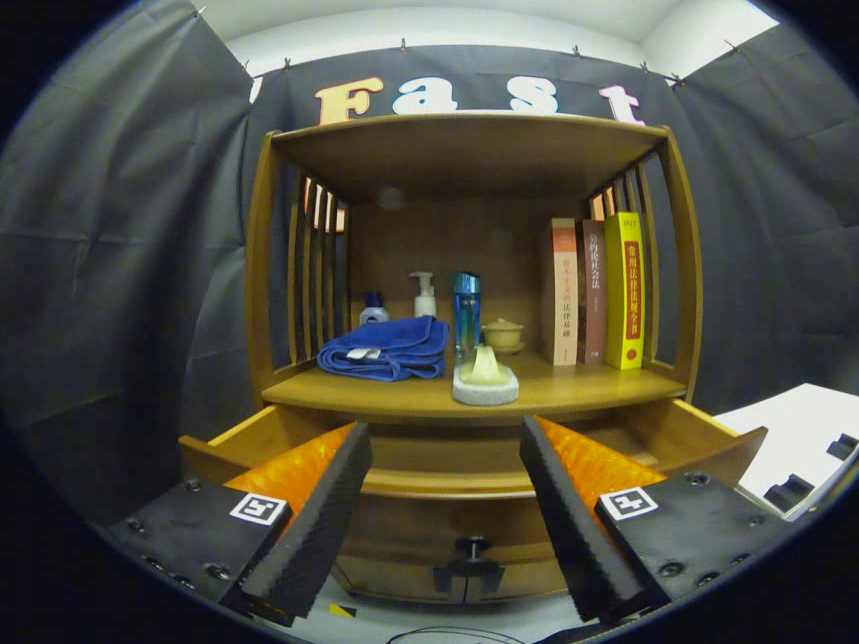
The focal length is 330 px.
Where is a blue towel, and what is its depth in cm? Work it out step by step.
Position in the image: (386, 348)
Opposite edges: (318, 352), (445, 347)
Size in the image = √((445 - 318)² + (352 - 347)²) = 127 px
True size ≈ 19.7 cm
Depth = focal length · true size / size in the image = 330 · 19.7 / 127 = 51.2 cm
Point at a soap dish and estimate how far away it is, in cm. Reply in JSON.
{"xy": [486, 383], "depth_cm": 35.7}
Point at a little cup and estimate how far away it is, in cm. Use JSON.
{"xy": [503, 335], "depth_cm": 61.7}
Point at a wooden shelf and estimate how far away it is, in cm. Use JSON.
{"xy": [572, 390], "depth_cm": 38.0}
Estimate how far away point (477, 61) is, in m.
1.062
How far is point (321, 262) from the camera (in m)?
0.572
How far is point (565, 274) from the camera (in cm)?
52.5
